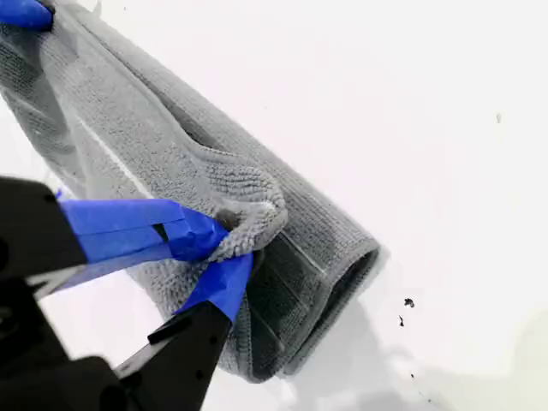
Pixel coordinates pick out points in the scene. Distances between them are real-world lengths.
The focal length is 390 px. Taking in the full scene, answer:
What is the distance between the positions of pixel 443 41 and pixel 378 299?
98 millimetres

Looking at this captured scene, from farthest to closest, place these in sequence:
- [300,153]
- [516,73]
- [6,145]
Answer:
[6,145], [300,153], [516,73]

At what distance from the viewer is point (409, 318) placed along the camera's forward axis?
0.152 metres

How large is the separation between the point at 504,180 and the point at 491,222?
1.5cm

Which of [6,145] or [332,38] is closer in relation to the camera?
[332,38]

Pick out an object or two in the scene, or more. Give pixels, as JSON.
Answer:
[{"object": "towel", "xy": [170, 171]}]

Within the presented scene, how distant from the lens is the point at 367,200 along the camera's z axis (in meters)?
0.152

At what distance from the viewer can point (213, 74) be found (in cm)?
18.3

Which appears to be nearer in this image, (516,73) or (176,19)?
(516,73)

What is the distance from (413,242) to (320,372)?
77mm

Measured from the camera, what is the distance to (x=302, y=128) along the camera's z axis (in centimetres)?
16.2

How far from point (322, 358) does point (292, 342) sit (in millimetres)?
37

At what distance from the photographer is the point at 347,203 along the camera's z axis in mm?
156

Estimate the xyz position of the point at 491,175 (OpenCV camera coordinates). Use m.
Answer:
(0.072, -0.010, 0.130)

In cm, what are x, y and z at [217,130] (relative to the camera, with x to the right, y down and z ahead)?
(-2.6, -3.2, 16.9)

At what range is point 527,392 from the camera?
0.135 metres

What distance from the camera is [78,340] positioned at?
0.284 m

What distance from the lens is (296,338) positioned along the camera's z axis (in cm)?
14.7
